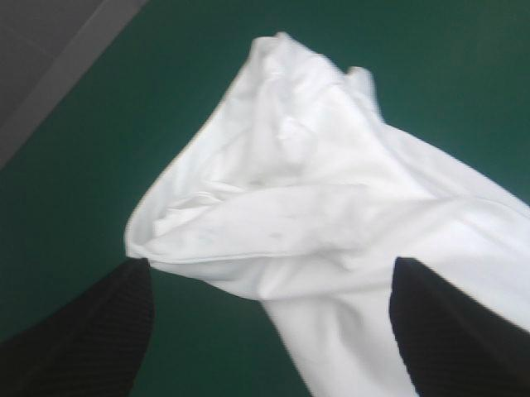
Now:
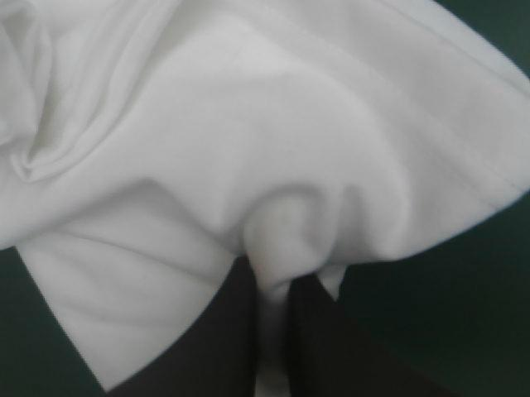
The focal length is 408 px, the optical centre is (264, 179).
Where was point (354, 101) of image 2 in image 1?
[494, 284]
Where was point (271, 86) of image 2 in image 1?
[452, 264]
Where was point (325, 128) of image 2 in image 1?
[479, 293]
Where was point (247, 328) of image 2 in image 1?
on the gripper
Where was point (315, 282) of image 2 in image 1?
on the gripper
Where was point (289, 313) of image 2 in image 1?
on the gripper
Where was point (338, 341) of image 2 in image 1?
on the gripper
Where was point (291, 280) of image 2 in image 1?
on the gripper
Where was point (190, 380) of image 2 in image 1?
on the gripper
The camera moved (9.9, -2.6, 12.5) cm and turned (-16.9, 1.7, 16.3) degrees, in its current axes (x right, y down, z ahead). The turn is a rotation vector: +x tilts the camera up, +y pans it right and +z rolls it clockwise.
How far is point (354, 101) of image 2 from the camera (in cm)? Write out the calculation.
Same point in image 1: (494, 284)
Lens distortion: small
With the camera's turn undone = (494, 284) rotated by (16.9, -1.7, -16.3) degrees = (479, 97)
Shift in x = 479 - 354 = 125 px
Pixels from centre = 479 - 264 = 215 px
Depth = (focal length * move right - pixels from centre * move ahead) / shift = (408 * 9.9 - 215 * 12.5) / 125 = (4039.2 - 2687.5) / 125 = 1351.7 / 125 = 10.8 cm
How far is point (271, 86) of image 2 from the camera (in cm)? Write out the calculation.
Same point in image 1: (452, 264)
Lens distortion: small
With the camera's turn undone = (452, 264) rotated by (16.9, -1.7, -16.3) degrees = (437, 90)
Shift in x = 437 - 271 = 166 px
Pixels from centre = 437 - 264 = 173 px
Depth = (focal length * move right - pixels from centre * move ahead) / shift = (408 * 9.9 - 173 * 12.5) / 166 = (4039.2 - 2162.5) / 166 = 1876.7 / 166 = 11.3 cm
